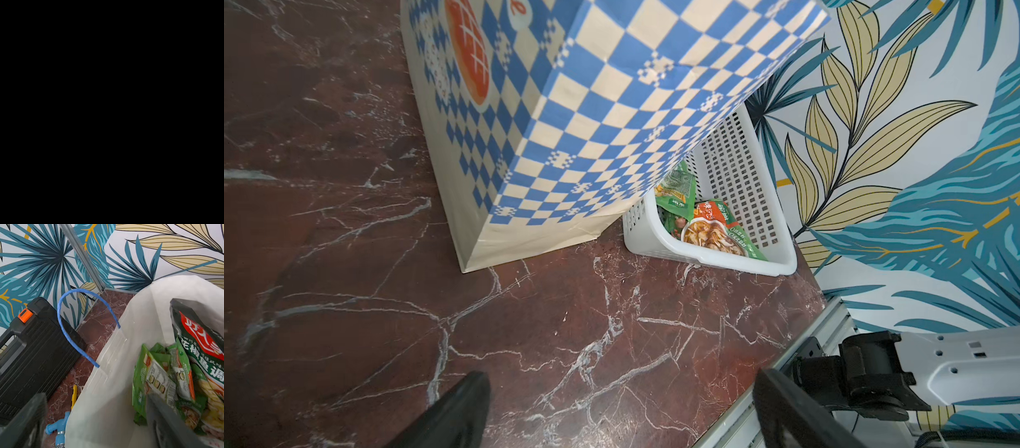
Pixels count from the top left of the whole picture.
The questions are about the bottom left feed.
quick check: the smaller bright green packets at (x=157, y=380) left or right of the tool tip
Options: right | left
right
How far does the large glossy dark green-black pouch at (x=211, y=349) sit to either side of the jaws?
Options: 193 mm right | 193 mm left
193 mm right
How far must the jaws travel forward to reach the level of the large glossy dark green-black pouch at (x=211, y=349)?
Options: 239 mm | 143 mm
143 mm
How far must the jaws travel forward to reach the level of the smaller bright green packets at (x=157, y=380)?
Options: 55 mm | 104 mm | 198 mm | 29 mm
198 mm
